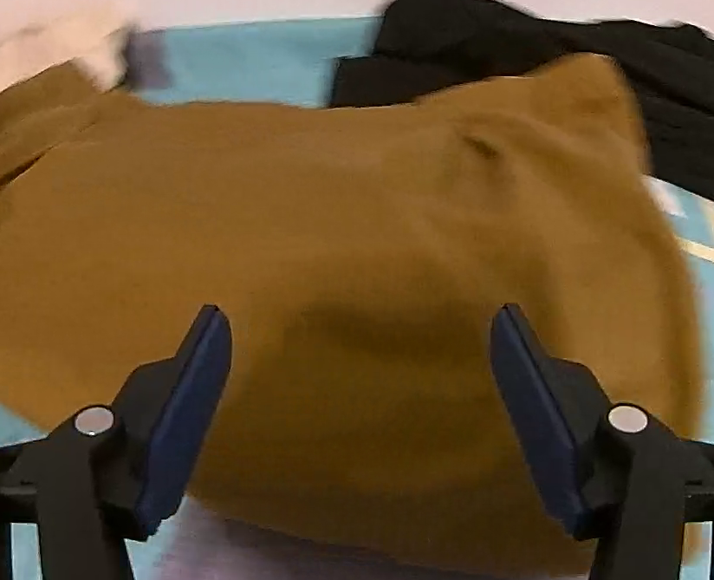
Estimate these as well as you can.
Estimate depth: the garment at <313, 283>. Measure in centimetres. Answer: around 20.5 centimetres
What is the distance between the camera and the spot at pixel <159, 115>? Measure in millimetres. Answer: around 364 millimetres
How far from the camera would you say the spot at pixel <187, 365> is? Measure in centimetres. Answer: around 9.3 centimetres
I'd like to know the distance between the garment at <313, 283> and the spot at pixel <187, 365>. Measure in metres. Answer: around 0.114 metres
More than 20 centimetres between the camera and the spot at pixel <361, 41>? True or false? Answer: true
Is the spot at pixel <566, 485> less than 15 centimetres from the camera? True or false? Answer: true
